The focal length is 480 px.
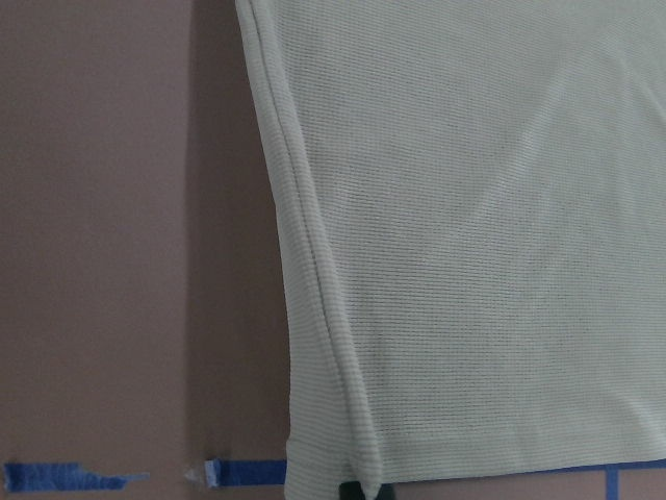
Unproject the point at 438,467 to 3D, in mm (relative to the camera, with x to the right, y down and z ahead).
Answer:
(50, 102, 231)

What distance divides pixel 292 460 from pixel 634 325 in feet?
0.757

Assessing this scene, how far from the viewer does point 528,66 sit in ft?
0.934

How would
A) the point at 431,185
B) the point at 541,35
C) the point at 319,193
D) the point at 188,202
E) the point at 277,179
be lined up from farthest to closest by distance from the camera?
the point at 541,35
the point at 431,185
the point at 319,193
the point at 188,202
the point at 277,179

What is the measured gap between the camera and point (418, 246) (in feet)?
0.790

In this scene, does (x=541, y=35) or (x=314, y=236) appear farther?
(x=541, y=35)

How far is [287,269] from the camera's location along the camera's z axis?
0.181 m

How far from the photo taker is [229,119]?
217mm

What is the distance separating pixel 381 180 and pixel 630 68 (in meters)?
0.208

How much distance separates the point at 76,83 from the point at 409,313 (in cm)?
17.6

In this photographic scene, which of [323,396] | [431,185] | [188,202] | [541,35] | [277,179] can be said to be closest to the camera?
[323,396]

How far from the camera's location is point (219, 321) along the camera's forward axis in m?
0.204

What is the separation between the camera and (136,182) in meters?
0.200

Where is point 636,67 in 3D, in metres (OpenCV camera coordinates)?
(0.201, -0.123, 0.320)

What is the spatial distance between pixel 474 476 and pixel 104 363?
17.9cm

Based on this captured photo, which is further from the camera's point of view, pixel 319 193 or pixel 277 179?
pixel 319 193

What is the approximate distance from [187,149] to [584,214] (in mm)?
227

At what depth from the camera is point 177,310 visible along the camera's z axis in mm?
199

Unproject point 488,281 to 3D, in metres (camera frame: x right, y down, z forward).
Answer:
(0.081, 0.015, 0.254)

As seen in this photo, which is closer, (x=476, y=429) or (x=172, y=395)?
(x=172, y=395)

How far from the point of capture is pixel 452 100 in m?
0.261

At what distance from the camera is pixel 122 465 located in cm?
18.5

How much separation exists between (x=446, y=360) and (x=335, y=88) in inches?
5.69
